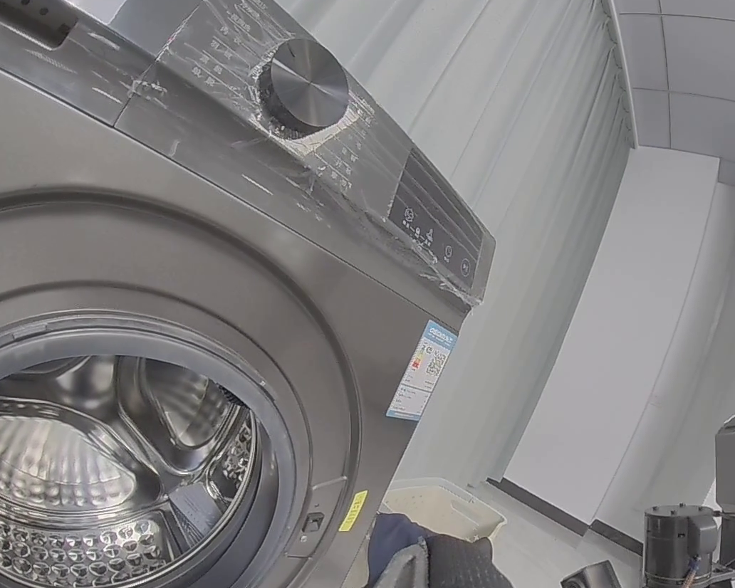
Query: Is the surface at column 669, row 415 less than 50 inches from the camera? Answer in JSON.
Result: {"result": false}
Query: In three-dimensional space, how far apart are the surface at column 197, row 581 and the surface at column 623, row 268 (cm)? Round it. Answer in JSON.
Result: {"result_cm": 278}
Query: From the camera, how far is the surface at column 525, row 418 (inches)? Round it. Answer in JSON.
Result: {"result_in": 86}
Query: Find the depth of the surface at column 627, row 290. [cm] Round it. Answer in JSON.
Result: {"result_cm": 215}
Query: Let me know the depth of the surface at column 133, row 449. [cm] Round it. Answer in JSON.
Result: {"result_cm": 49}
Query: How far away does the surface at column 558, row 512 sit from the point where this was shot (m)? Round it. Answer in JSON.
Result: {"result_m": 1.91}
